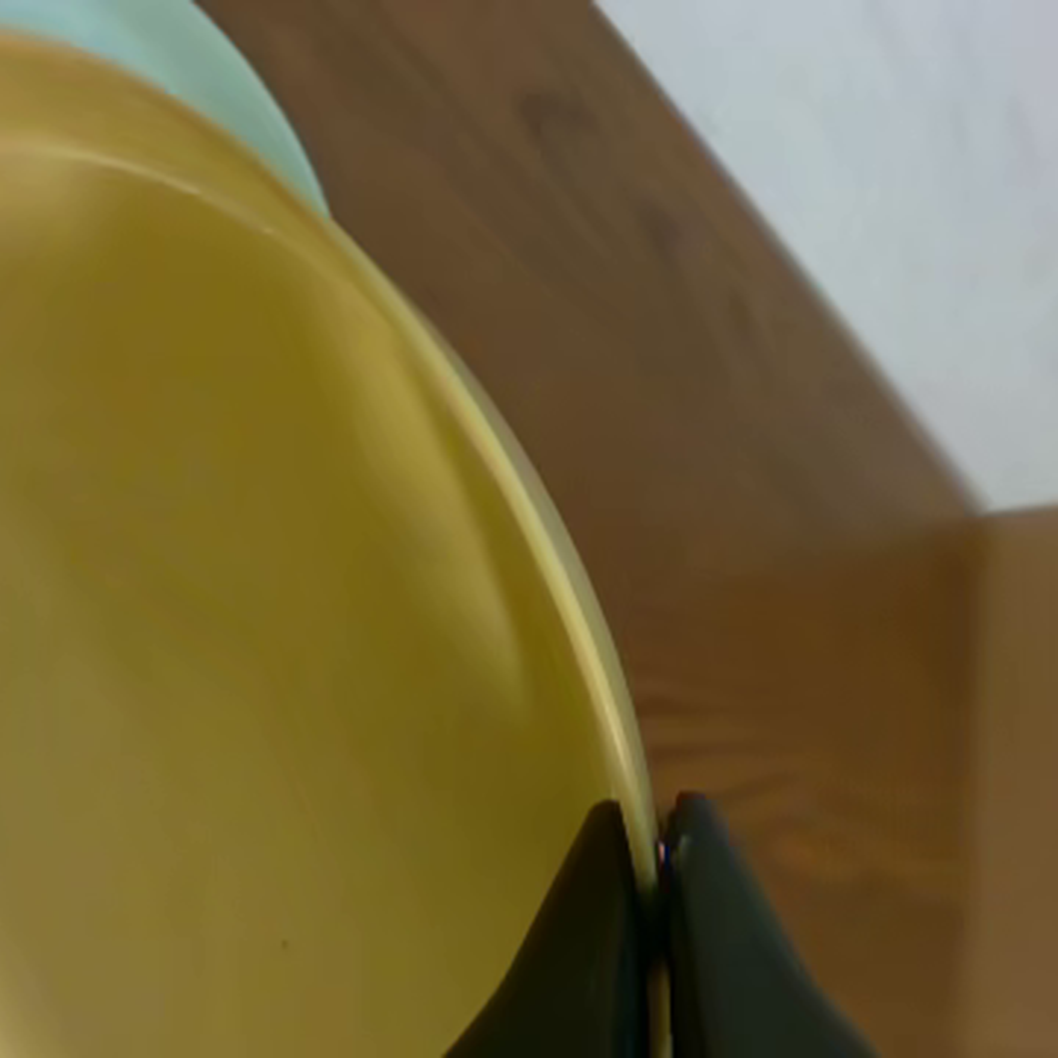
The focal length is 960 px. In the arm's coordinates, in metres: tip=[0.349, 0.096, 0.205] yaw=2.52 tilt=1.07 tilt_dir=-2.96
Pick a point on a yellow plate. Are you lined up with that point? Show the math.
Yellow plate: pixel (139, 592)
Going straight down, the gripper lands at: (370, 850)
Error right in the picture ≈ -0.019 m
Error up in the picture ≈ 0.034 m
Picture right, in the arm's axes = (cos(yaw), sin(yaw)) = (cos(2.52), sin(2.52)) = (-0.813, 0.582)
Picture up, in the arm's axes = (-sin(yaw), cos(yaw)) = (-0.582, -0.813)
Move = error right · picture right + error up · picture up = -0.019 · (-0.813, 0.582) + 0.034 · (-0.582, -0.813) = (-0.004, -0.039) m
New position = tip + move = (0.349, 0.096) + (-0.004, -0.039) = (0.345, 0.057) m
Distance to move = √((-0.004)² + (-0.039)²) = 0.039 m
Lined up (within 0.02 m)? 0.039 ≥ 0.02, so no
